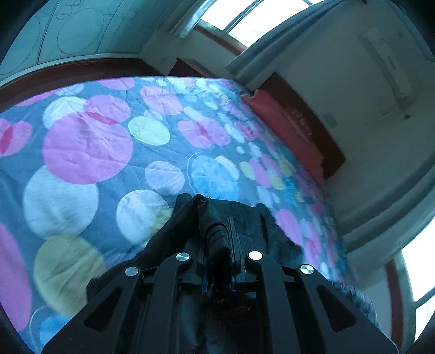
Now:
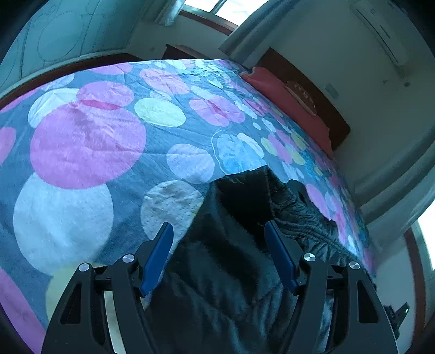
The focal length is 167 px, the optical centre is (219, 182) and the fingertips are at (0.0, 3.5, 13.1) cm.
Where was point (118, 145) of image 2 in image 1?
[110, 155]
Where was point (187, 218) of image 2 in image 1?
[150, 219]
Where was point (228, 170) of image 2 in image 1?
[196, 187]
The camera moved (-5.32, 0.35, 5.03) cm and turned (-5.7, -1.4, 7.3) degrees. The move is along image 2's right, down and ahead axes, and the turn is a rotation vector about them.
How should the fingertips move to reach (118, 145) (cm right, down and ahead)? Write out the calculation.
Same point in image 1: (110, 155)
Lens distortion: too large to triangulate
Estimated depth: about 18.1 cm
Right of the camera: about -13.0 cm
Down from the camera: about -4.7 cm
From the fingertips = (right, down, depth) - fingertips = (-13.0, -4.7, 18.1) - (0.0, 3.5, 13.1) = (-13.0, -8.2, 5.0) cm
Between the fingers? no
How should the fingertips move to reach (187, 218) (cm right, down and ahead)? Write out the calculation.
Same point in image 1: (150, 219)
Lens distortion: too large to triangulate
Estimated depth: about 18.5 cm
Right of the camera: about -3.7 cm
Down from the camera: about 4.1 cm
From the fingertips = (right, down, depth) - fingertips = (-3.7, 4.1, 18.5) - (0.0, 3.5, 13.1) = (-3.7, 0.6, 5.4) cm
Between the fingers? no
